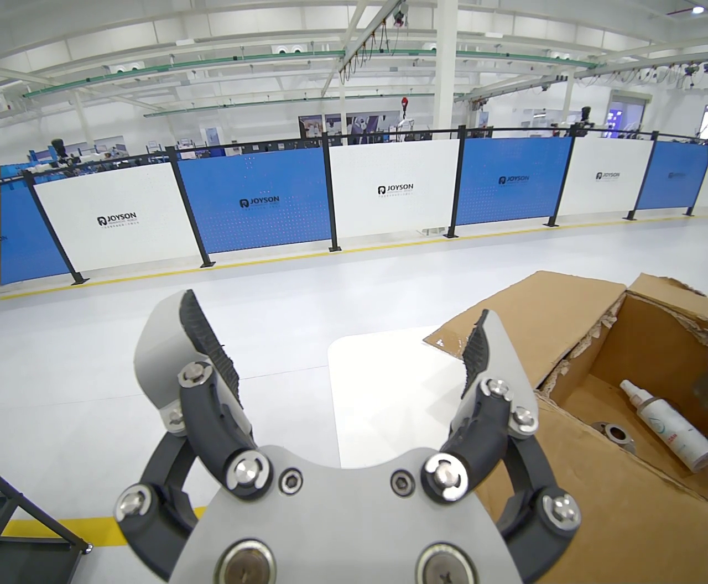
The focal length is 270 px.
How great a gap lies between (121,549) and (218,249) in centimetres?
247.5

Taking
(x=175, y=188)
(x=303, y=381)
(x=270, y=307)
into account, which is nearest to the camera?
(x=303, y=381)

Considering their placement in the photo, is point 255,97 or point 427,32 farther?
point 255,97

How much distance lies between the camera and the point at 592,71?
7327 mm

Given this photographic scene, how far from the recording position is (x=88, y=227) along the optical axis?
8.123 feet

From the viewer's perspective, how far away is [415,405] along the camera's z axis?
0.408 meters

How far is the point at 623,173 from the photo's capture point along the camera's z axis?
3084 millimetres

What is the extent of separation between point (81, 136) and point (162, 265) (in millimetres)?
8538

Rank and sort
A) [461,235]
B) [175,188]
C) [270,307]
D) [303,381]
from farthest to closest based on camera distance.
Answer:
[461,235] > [175,188] > [270,307] > [303,381]

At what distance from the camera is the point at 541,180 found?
297.9 cm

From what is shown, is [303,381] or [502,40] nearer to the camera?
[303,381]

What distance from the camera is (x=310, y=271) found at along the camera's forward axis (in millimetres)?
2486

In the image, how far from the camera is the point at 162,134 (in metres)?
7.913

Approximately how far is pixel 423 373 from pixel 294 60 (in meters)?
9.805

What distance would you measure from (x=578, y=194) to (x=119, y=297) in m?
5.179

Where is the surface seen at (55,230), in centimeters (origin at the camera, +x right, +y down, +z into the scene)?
(-287.6, -66.9, 242.8)

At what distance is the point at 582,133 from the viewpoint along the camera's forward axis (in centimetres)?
281.8

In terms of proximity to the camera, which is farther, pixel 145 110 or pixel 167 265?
pixel 145 110

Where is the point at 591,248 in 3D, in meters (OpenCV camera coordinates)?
(2.573, -0.513, 2.607)

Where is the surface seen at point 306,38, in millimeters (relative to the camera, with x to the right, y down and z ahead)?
(-987, -6780, 6525)

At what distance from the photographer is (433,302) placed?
1.910 metres

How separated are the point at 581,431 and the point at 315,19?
989.3cm

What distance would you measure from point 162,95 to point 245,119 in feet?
8.120
